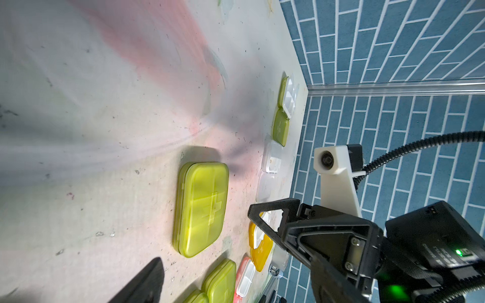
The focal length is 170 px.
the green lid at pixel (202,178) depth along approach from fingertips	9.4 cm.
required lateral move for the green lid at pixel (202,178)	Left.
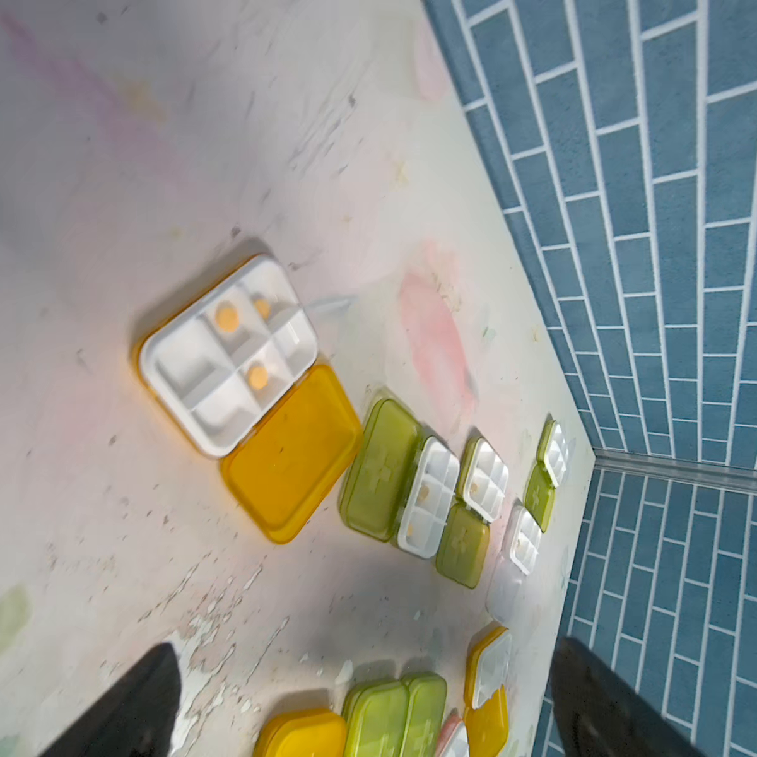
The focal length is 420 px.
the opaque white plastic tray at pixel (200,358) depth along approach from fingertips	14.0 cm.
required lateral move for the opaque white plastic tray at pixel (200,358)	Left.
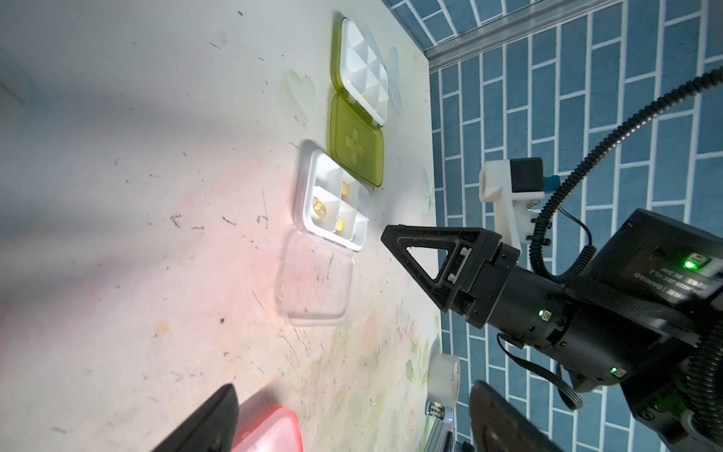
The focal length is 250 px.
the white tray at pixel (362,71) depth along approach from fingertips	24.6 cm.
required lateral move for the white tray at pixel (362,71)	Right.
